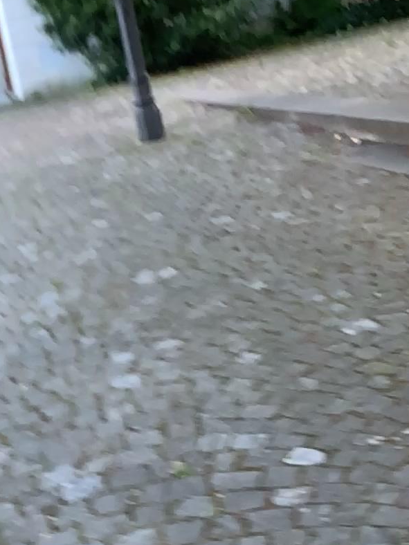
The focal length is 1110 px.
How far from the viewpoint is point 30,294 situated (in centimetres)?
446

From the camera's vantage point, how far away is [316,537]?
2431 millimetres

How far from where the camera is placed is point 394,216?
15.6 feet

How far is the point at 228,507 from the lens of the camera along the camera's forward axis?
2.62m

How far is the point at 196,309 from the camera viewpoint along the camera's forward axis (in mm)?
3990

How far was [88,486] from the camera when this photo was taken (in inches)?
111
